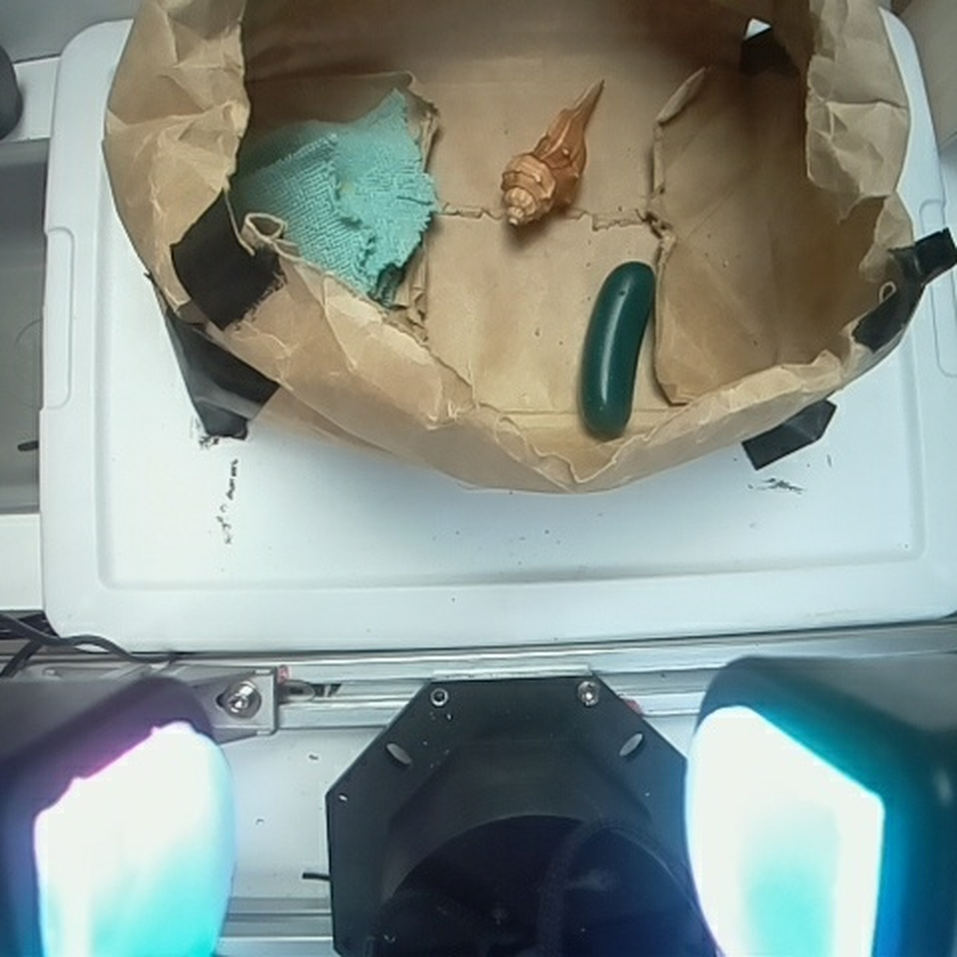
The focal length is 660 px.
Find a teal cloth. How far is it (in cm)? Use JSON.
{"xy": [349, 188], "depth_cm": 26.1}
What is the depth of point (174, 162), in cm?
17.5
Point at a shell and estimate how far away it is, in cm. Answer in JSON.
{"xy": [539, 178], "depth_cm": 26.2}
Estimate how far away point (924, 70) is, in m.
0.276
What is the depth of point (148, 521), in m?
0.284
